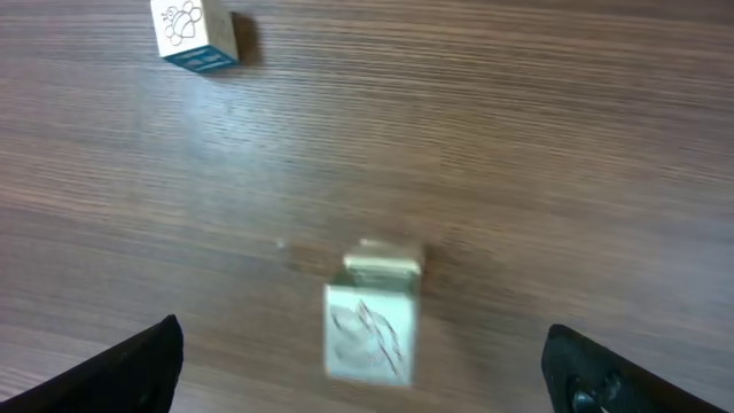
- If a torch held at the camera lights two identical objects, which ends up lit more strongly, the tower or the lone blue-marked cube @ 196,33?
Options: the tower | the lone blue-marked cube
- the tower
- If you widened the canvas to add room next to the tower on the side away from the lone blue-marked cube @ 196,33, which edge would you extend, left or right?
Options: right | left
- right
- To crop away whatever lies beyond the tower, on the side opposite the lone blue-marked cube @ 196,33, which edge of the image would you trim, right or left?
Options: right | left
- right
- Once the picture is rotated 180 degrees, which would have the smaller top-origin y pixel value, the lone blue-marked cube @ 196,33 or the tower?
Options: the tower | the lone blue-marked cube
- the tower
